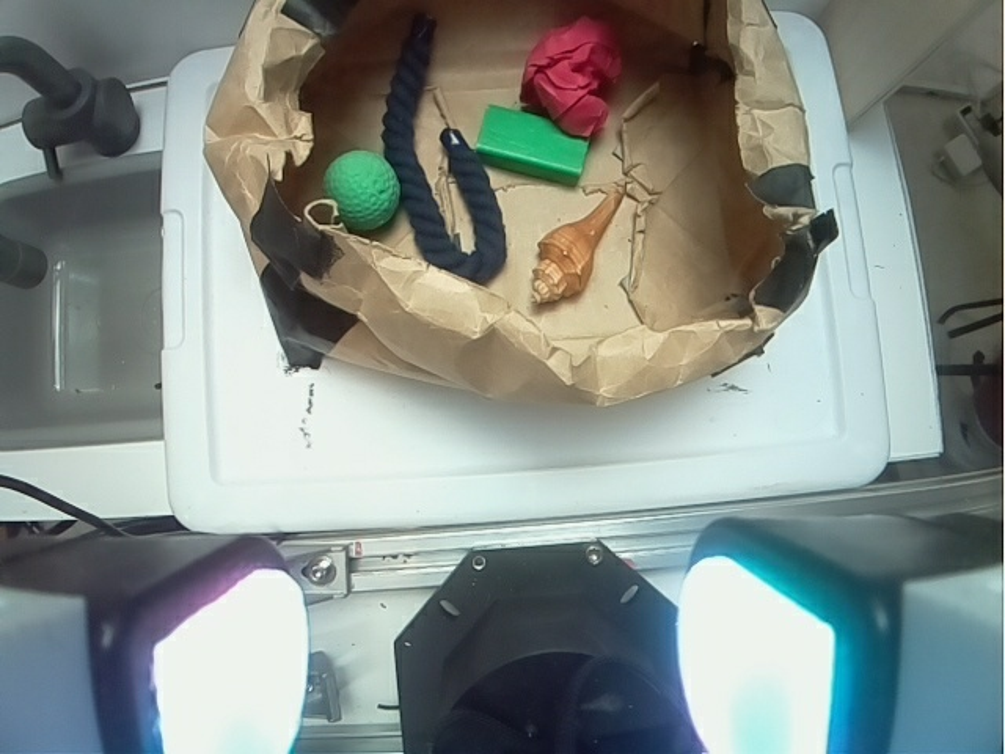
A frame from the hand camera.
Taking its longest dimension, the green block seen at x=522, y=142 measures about 2.4 inches.
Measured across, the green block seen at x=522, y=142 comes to 1.3 inches.
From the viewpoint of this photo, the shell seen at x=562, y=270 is 10.8 inches away.
